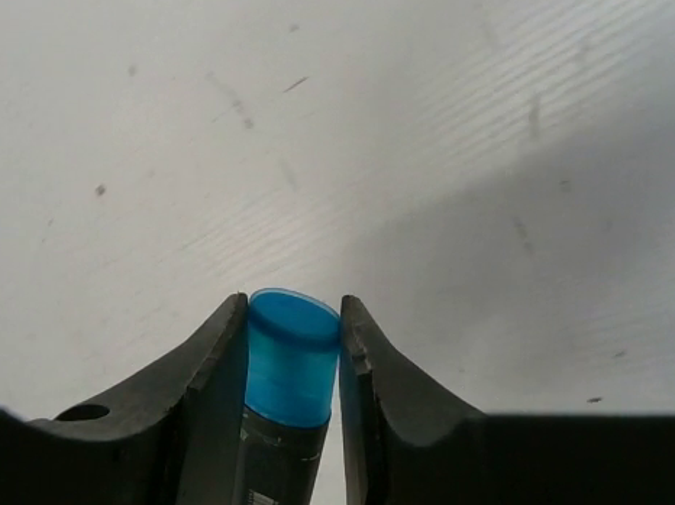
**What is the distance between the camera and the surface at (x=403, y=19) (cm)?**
21.2 centimetres.

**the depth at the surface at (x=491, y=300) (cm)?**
22.7 centimetres.

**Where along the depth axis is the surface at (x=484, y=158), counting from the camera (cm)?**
21.3 centimetres.

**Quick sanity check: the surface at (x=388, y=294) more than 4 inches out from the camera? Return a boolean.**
True

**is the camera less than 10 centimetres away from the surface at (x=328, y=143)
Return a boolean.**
False

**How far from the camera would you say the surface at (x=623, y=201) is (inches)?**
7.7 inches.

